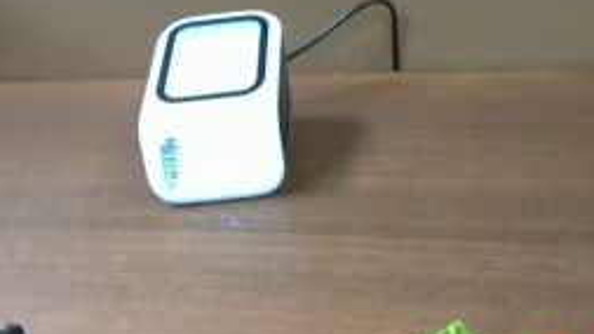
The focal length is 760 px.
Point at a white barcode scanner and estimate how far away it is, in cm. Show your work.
Location: (212, 118)
Endpoints: (139, 114), (286, 101)
Apparent size = sqrt((286 - 139)^2 + (114 - 101)^2) = 148 px
Real size ≈ 9.3 cm
Distance = focal length * real size / apparent size = 760 * 9.3 / 148 = 47.8 cm
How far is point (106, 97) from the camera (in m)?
0.67
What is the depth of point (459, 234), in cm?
43.5
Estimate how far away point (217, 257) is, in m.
0.44
